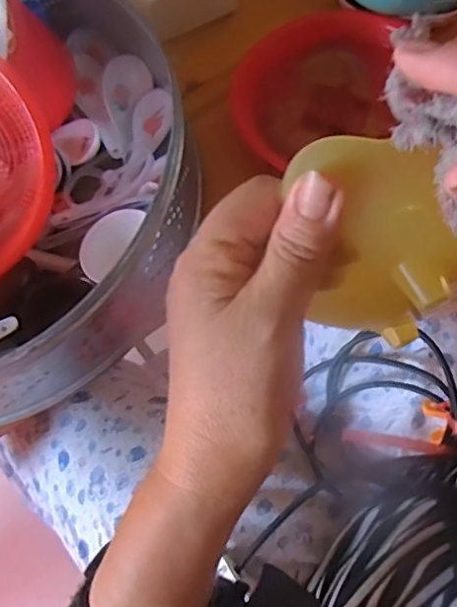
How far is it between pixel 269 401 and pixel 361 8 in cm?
45.9

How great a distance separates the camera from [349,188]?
8.87 inches

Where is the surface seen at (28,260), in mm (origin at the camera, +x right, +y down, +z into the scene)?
(-153, -34, 485)

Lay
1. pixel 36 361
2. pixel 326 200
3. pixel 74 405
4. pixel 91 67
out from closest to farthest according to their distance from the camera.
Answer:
pixel 326 200 < pixel 36 361 < pixel 74 405 < pixel 91 67

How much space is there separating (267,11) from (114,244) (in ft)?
1.05

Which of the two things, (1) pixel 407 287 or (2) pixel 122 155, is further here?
(2) pixel 122 155

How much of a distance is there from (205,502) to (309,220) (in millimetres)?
113

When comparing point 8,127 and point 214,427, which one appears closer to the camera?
point 214,427

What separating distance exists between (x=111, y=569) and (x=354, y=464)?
0.27 meters

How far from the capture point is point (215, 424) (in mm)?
227

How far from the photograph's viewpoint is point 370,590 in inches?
14.34

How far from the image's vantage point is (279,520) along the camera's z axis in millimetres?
439

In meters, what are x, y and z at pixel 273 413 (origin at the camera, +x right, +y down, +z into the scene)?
(0.018, 0.041, 0.228)

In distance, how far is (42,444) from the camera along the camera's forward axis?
1.649 ft

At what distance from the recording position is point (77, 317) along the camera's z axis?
39.3 centimetres

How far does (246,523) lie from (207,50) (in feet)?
1.45

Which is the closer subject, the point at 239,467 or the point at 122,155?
the point at 239,467

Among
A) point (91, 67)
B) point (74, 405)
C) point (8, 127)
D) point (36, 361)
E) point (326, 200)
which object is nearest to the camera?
point (326, 200)

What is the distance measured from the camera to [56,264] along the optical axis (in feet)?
1.68

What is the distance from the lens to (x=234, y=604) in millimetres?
283

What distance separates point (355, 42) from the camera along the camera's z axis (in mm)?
548

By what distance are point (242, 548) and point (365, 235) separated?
11.16 inches

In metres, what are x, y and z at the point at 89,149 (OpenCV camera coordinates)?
(-0.118, -0.134, 0.530)
